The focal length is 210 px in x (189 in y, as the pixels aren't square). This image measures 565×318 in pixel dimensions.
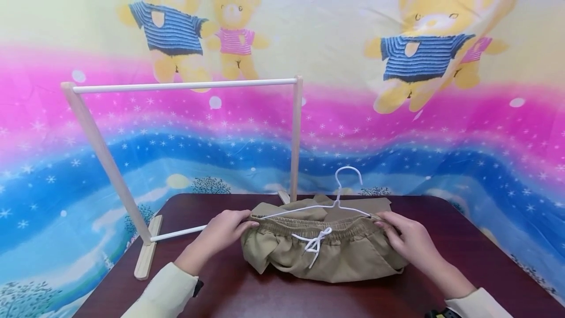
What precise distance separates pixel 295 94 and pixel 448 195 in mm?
713

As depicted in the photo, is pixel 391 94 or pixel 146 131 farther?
pixel 146 131

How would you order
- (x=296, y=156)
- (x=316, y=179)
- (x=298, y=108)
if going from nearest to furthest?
(x=298, y=108), (x=296, y=156), (x=316, y=179)

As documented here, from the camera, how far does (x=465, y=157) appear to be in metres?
0.679

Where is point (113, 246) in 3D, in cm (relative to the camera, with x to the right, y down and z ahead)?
(-41.2, 24.1, 51.7)

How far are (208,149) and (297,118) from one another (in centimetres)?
31.3

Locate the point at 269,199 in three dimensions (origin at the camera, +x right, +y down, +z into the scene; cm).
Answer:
(-3.7, 16.6, 76.9)

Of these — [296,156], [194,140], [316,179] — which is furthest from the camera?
[316,179]

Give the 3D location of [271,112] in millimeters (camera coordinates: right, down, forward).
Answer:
(-23, -150, 604)

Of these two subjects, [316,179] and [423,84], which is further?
[316,179]

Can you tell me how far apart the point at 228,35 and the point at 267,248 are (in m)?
0.574

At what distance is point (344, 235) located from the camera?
1.448 feet

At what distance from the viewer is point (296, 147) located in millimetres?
554

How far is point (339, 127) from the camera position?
0.578m

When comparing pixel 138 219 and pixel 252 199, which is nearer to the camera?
pixel 138 219

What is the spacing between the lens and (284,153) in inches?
26.43

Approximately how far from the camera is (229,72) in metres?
0.574

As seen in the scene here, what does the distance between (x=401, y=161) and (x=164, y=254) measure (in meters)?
0.789

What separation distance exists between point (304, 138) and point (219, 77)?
0.305 m

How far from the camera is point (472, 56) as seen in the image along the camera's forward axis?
53.1cm

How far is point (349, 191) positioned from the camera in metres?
0.776

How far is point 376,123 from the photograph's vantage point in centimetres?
56.3

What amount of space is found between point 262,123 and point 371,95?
0.317m
